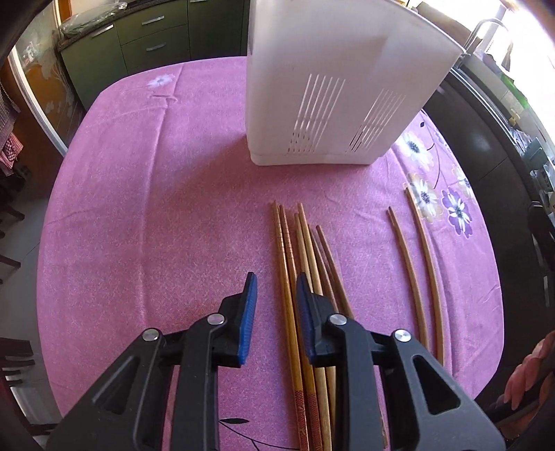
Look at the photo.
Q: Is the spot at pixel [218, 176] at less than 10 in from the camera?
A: yes
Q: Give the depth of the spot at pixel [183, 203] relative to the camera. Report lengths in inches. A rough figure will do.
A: 6 in
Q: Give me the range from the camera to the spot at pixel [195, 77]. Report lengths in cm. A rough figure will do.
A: 23 cm
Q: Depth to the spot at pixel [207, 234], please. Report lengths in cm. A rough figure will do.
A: 15 cm
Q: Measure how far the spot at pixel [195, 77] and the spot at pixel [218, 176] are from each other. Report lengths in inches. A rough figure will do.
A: 7 in
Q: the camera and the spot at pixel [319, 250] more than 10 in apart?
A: no
